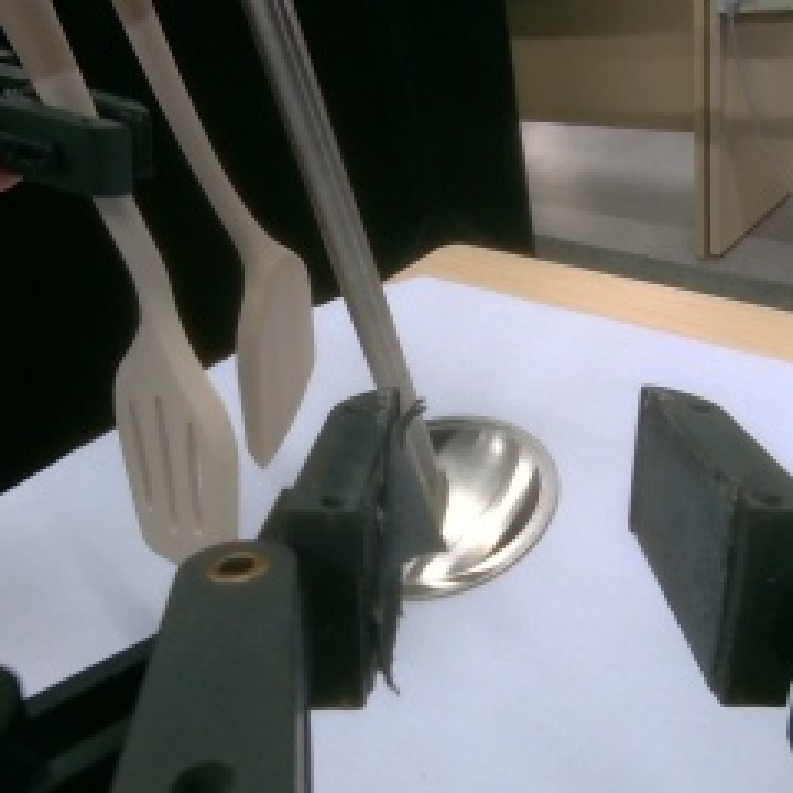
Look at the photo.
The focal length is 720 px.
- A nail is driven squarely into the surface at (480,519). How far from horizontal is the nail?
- Approx. 87 degrees.
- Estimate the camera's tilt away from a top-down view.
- Approx. 56 degrees.
